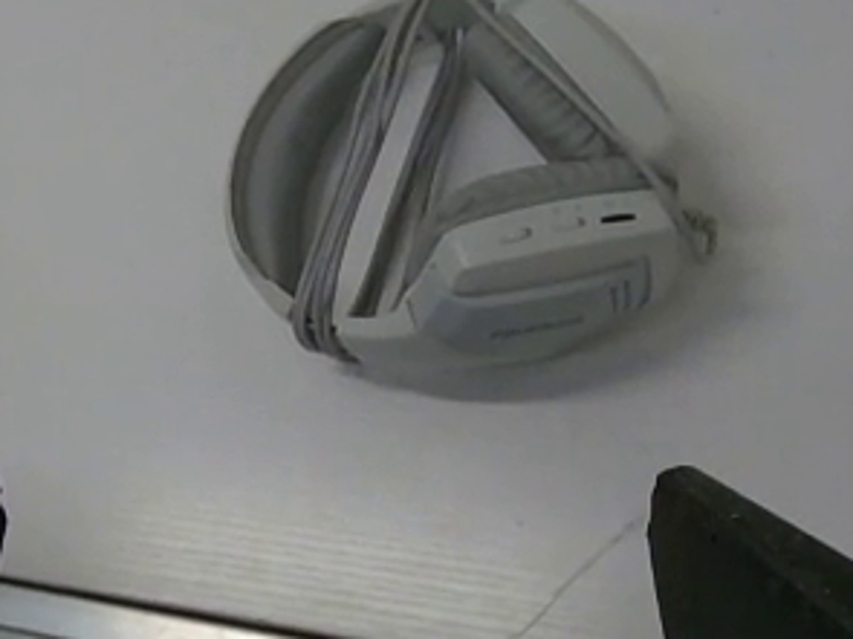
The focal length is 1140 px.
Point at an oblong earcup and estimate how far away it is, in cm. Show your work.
Position in the image: (521, 189)
Edge pixels: (411, 244), (620, 159)
Span in pixels = sqrt((620 - 411)^2 + (244 - 159)^2) = 226 px
Physical span ≈ 9.0 cm
Depth = focal length * physical span / span in pixels = 1140 * 9.0 / 226 = 45.4 cm
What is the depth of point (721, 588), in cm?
12.0
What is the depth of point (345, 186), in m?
0.520
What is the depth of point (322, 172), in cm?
57.4
